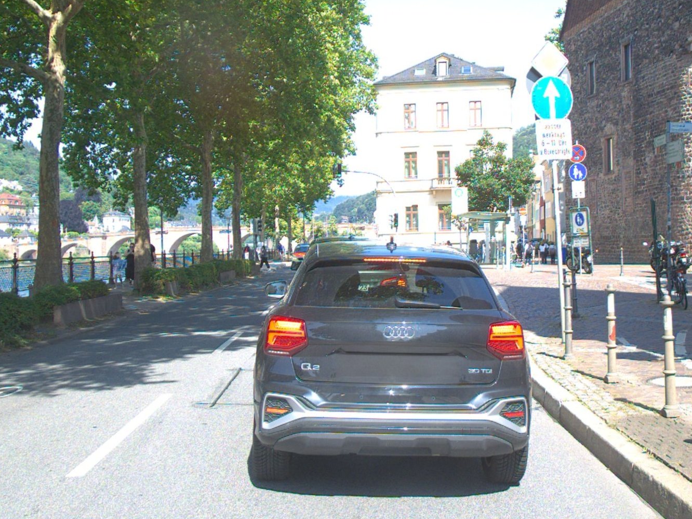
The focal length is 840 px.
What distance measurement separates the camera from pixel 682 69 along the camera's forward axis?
131 feet

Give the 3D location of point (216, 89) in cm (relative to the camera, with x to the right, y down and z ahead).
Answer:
(-573, -718, 3726)

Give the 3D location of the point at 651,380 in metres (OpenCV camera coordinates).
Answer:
(2.94, 1.10, 8.01)

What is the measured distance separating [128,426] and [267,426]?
8.71 ft

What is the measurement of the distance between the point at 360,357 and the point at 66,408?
4.32m

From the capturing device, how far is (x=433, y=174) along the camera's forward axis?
6859 centimetres

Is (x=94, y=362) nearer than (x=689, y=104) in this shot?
Yes

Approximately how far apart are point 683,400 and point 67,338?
39.0ft

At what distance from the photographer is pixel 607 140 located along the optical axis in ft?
160

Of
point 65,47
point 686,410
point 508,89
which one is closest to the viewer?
point 686,410

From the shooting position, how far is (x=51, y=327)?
16.9 metres

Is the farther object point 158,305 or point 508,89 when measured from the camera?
point 508,89

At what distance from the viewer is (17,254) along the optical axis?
2495 cm

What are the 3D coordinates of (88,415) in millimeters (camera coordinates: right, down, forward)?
(-2340, 1351, 7702)

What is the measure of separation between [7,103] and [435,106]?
4642cm

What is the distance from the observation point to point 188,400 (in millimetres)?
8063

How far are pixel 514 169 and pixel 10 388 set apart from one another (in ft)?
120

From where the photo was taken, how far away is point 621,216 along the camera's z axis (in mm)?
46862

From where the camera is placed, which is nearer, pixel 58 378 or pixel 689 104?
pixel 58 378

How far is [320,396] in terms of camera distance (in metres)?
4.73

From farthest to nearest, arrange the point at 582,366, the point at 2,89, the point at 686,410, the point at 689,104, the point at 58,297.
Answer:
the point at 689,104
the point at 2,89
the point at 58,297
the point at 582,366
the point at 686,410

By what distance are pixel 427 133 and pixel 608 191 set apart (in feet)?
74.5

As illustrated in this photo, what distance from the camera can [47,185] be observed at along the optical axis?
61.8ft
